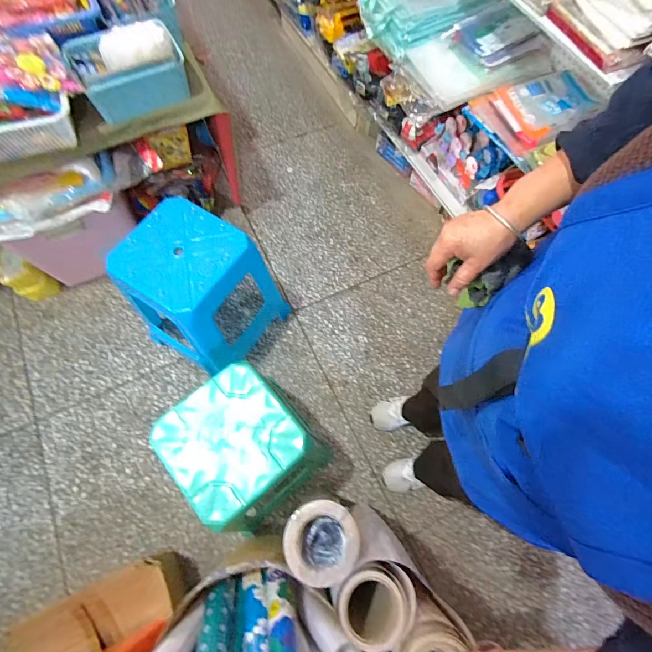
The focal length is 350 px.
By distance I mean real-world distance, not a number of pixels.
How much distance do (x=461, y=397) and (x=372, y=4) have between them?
1305 mm

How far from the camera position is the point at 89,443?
1162 mm

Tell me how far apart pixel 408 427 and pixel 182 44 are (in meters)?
1.36

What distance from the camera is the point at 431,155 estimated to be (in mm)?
1371

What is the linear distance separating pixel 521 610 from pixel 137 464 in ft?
4.05

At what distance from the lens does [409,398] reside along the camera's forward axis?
46.36 inches

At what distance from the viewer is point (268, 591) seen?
0.66 meters

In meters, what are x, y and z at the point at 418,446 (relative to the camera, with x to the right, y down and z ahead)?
(0.305, 0.398, 1.174)

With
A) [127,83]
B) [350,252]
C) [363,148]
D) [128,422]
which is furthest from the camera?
[363,148]

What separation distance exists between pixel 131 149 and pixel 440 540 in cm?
153.0

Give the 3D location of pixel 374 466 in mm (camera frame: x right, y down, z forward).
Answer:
(159, 458, 1153)

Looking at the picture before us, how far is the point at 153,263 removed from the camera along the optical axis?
90.2cm

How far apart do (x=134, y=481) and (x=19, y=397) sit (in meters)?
0.51

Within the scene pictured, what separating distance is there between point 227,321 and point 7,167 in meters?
0.73

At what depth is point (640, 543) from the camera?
177 mm

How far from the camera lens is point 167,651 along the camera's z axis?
0.56 meters

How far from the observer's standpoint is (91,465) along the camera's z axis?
1141 mm

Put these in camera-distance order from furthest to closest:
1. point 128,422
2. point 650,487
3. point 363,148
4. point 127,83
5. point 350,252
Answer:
1. point 363,148
2. point 350,252
3. point 128,422
4. point 127,83
5. point 650,487

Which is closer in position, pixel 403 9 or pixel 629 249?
pixel 629 249

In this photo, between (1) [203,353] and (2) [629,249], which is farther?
(1) [203,353]

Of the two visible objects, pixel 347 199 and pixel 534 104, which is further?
pixel 347 199

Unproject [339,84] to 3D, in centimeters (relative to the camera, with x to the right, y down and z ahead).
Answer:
(6.2, -111.1, 163.2)

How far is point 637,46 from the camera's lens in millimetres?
713
